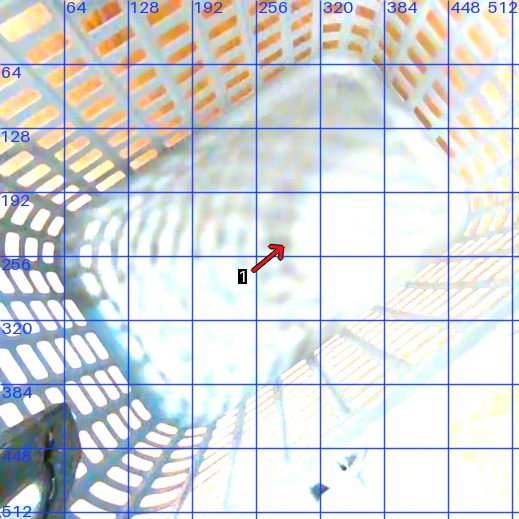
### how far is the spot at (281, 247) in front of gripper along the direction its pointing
Close to 34.0cm.

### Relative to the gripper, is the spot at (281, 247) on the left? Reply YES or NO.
YES

